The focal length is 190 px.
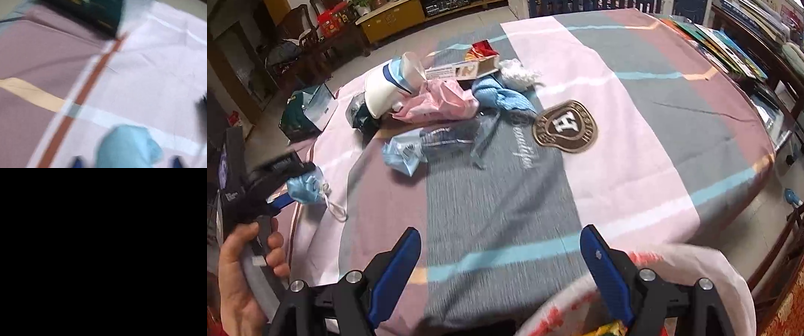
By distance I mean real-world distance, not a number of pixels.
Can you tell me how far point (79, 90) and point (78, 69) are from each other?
2.7 centimetres

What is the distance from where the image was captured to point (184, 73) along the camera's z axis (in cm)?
22.2

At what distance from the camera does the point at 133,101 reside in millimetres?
182

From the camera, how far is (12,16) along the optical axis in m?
0.239

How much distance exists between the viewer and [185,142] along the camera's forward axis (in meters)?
0.163

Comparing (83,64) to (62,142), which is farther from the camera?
(83,64)

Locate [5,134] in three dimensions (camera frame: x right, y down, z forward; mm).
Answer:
(-84, 39, 140)

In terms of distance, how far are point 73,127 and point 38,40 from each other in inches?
4.70

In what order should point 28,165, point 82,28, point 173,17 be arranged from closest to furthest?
point 28,165
point 82,28
point 173,17

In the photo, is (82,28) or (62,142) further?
(82,28)

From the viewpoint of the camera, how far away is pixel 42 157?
0.443ft

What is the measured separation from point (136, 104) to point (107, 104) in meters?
0.029

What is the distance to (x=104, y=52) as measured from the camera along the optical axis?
21.6cm

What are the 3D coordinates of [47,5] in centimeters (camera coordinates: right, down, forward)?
(-8.7, -12.0, 26.1)

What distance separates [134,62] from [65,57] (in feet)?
0.254

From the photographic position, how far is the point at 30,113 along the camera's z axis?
15.6 cm

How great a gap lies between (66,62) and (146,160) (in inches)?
5.60

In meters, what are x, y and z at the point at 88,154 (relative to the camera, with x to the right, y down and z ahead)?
(-0.013, 0.056, 0.144)

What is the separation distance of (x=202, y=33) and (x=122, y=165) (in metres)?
0.311

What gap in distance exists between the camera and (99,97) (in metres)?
0.179

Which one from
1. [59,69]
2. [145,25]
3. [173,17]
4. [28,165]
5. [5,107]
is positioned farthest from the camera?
[173,17]

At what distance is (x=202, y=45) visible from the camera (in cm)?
27.8
